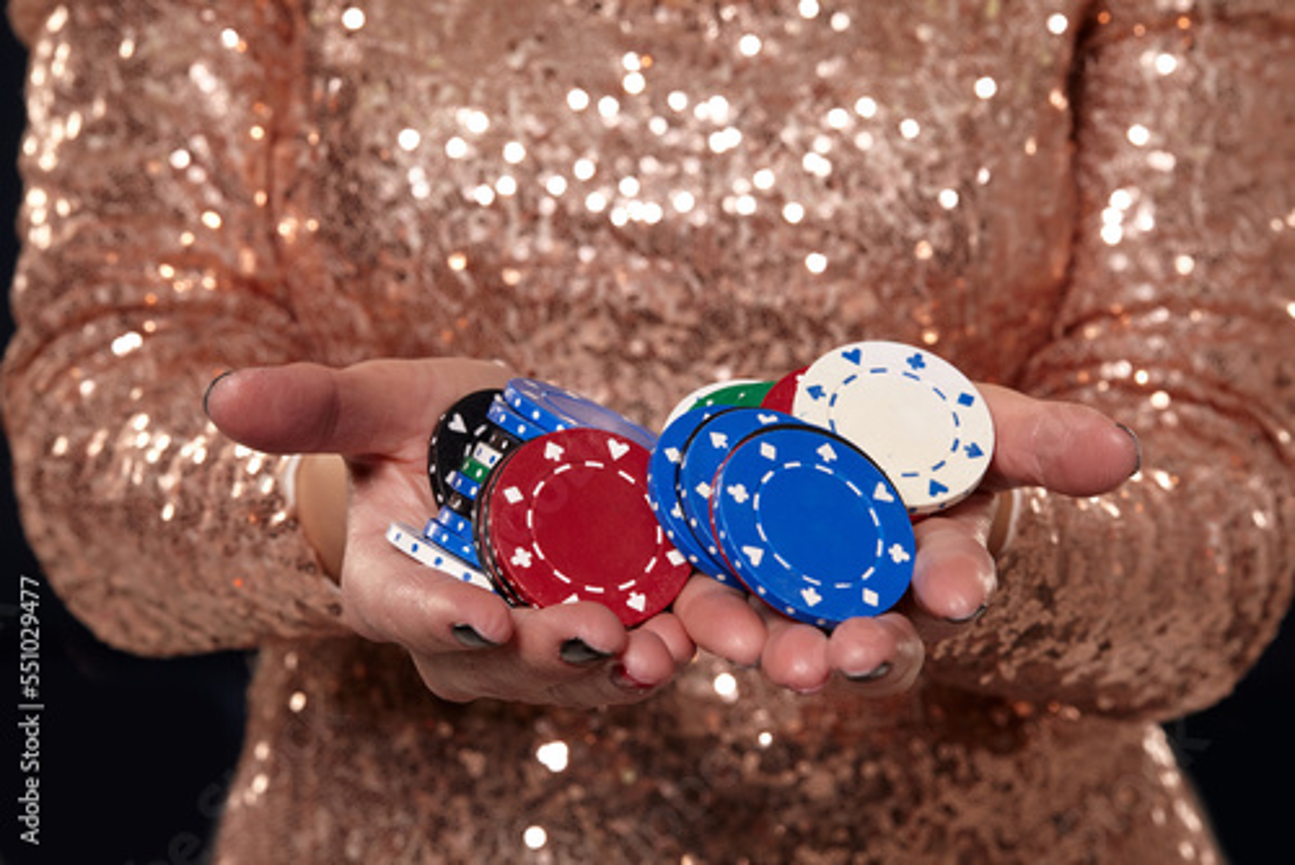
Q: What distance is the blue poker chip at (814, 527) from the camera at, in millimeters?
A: 427 millimeters
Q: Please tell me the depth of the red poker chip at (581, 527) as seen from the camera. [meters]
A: 0.434 meters
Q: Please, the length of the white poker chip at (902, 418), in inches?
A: 1.5 inches
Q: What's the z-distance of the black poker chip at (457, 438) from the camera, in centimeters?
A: 42.8 centimeters
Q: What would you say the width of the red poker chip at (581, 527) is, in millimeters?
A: 40 millimeters
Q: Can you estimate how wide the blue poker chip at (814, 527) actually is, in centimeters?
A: 4.0 centimeters
